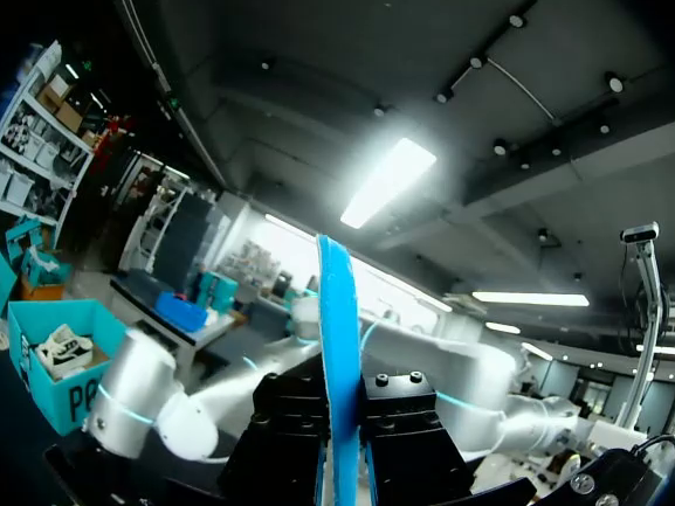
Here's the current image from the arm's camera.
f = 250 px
Depth comparison of pixel column 378, row 253 and pixel column 477, row 270: the farther is pixel column 378, row 253.
Pixel column 512, row 161 lies at roughly 1.76 metres from the camera.
The range offset of pixel column 519, row 299 beyond pixel column 457, row 216 is 0.59 metres.
By my estimate, pixel column 239, row 116 is 3.25 metres from the camera.
The camera sees pixel column 243, row 118 at a depth of 3.27 metres.
